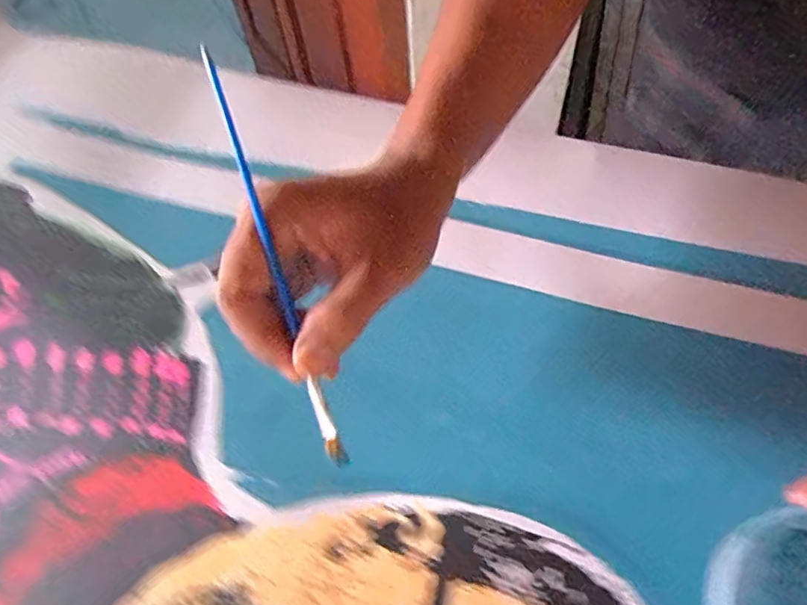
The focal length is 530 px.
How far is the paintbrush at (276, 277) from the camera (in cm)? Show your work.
Edge pixels: (201, 48), (340, 464)
Physical size across the line of sight ≈ 17.0 cm
Size in pixels = √((340 - 201)² + (464 - 48)²) = 439 px
Depth = focal length · physical size / size in pixels = 530 · 17.0 / 439 = 20.5 cm
